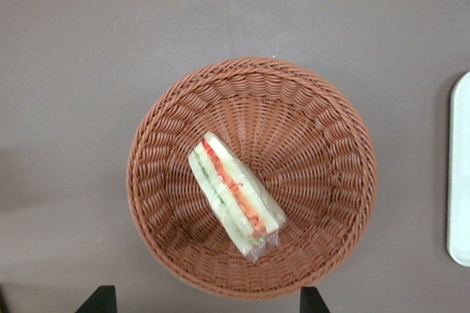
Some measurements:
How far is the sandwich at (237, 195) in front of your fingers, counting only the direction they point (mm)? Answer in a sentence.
The approach-axis offset between the TCP and the sandwich at (237, 195) is 166 millimeters.
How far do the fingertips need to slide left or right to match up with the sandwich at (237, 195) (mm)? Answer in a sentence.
Centering the tool tip on the sandwich at (237, 195) calls for a sideways translation of 16 millimeters to the right.
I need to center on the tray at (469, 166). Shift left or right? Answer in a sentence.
Relative to my fingers, the tray at (469, 166) is on my right.
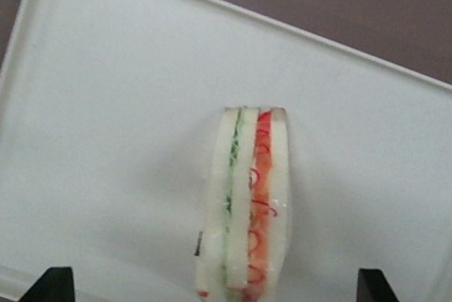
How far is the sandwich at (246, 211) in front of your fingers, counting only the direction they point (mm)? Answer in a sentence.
The approach-axis offset between the TCP and the sandwich at (246, 211) is 148 millimeters.
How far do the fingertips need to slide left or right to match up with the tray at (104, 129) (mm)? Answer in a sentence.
Centering the tool tip on the tray at (104, 129) calls for a sideways translation of 101 millimeters to the left.
